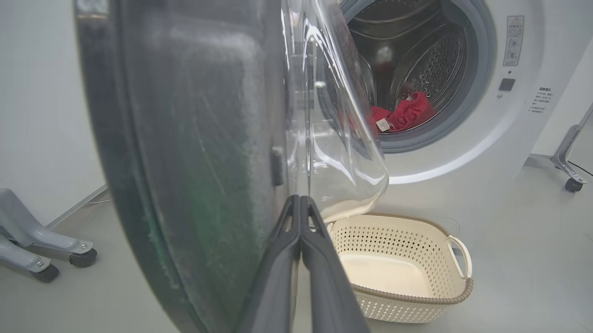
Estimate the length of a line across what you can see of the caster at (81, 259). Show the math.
True span: about 7.2 cm
Edges: (70, 262), (96, 256)
Span in the image = sqrt((96 - 70)^2 + (262 - 256)^2) = 27 px
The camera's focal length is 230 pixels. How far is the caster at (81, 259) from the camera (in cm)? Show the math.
Distance = focal length * true span / span in the image = 230 * 7.2 / 27 = 61.3 cm
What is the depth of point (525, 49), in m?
0.342
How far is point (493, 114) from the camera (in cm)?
40.7
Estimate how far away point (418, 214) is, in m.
0.544
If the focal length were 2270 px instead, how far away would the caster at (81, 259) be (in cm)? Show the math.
Distance = focal length * true span / span in the image = 2270 * 7.2 / 27 = 605.3 cm
